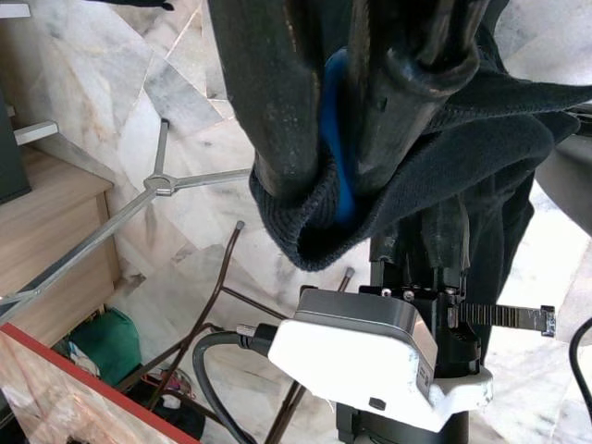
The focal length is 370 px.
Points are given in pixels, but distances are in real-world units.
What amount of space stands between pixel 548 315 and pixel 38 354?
2.705ft

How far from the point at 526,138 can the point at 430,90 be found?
4.22 inches

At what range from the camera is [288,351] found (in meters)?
0.13

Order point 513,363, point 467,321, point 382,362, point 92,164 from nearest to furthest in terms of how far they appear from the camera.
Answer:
point 382,362
point 467,321
point 513,363
point 92,164

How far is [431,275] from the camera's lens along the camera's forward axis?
17.7 cm

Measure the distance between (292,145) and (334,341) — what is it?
0.269ft

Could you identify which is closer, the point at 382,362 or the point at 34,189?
the point at 382,362

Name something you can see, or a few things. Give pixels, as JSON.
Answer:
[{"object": "blue hanger", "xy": [334, 121]}]

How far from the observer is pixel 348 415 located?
18.2cm

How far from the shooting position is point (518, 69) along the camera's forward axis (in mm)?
718

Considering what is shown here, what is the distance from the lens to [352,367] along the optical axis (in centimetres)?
12.2

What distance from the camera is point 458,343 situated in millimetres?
169

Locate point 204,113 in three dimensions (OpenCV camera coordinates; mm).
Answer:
(-254, -315, 1014)

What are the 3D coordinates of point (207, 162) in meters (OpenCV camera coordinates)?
(-0.267, -0.194, 1.100)

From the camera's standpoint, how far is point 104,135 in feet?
3.87

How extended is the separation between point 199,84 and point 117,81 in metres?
0.27

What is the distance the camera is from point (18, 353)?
0.72 metres

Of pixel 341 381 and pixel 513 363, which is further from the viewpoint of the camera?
pixel 513 363
